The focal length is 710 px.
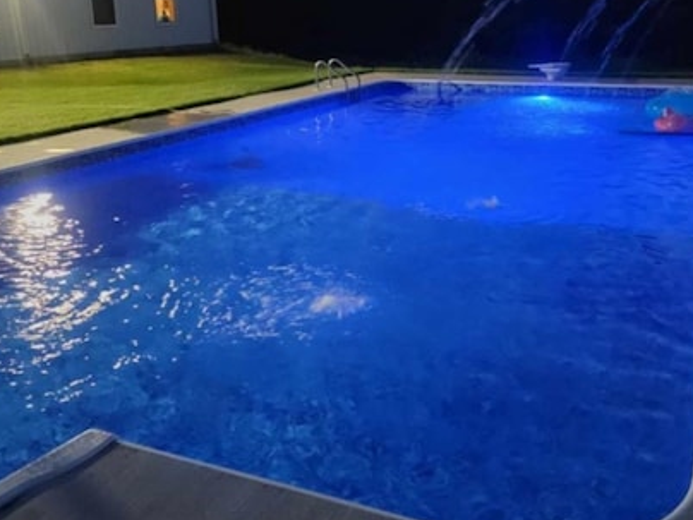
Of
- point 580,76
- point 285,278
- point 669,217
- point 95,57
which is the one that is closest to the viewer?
point 285,278

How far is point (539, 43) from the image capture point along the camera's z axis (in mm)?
17412

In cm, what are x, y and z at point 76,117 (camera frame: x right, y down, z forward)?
(-345, -183, 909)

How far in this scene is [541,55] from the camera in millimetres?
17443

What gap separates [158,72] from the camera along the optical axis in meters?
14.6

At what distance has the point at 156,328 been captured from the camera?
4411 millimetres

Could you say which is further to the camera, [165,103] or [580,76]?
[580,76]

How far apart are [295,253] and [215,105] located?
5.76 metres

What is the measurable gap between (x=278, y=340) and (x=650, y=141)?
22.6ft

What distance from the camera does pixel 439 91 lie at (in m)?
13.2

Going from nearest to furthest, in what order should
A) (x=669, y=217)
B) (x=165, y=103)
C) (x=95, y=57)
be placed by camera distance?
(x=669, y=217) → (x=165, y=103) → (x=95, y=57)

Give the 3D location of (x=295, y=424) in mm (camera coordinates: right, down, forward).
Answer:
(-240, 778, 3447)

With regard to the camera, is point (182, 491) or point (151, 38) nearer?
point (182, 491)

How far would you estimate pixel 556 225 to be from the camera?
20.4ft

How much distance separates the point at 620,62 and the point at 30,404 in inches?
607

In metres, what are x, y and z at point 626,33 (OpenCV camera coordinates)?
(6.58, -5.32, 16.40)

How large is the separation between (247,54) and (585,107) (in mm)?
10715

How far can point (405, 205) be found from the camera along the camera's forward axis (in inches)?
273

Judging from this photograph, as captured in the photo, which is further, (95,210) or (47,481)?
(95,210)

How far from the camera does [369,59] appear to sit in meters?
20.0

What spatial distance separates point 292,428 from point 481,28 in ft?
55.3

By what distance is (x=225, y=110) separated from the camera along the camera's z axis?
33.4ft

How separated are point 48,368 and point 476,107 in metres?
9.66
